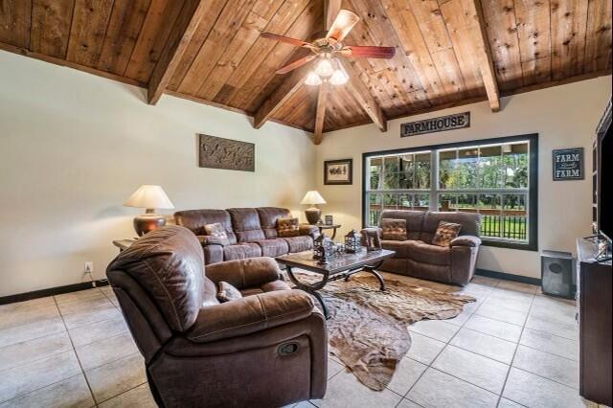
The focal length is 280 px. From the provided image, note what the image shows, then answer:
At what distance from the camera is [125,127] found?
383 cm

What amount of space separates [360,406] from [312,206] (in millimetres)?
4792

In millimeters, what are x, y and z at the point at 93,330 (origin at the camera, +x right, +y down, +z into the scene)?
(-1854, 1104, 2449)

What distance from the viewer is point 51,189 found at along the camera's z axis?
329 cm

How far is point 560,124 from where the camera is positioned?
362 centimetres

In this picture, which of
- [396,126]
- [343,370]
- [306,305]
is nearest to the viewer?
[306,305]

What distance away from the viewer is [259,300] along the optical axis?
4.69ft

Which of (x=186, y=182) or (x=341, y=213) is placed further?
(x=341, y=213)

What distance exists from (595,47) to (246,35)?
13.2ft

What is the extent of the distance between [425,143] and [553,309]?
292 cm

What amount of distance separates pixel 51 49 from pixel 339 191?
485 centimetres

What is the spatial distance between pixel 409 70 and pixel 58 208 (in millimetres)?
4927

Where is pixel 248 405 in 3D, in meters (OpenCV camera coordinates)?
(-0.28, 0.97, 1.35)

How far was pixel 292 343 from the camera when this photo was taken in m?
1.44

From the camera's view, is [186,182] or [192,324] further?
[186,182]

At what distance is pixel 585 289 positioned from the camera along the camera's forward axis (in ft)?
4.99

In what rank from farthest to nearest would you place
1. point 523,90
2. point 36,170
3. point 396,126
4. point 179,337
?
point 396,126
point 523,90
point 36,170
point 179,337

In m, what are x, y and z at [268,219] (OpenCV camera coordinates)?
(-0.67, 0.28, 5.02)

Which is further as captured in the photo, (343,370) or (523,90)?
(523,90)

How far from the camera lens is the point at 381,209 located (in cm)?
555

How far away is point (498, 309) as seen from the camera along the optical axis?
2.93 m

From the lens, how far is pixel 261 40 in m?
3.73

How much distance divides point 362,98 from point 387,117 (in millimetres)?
882
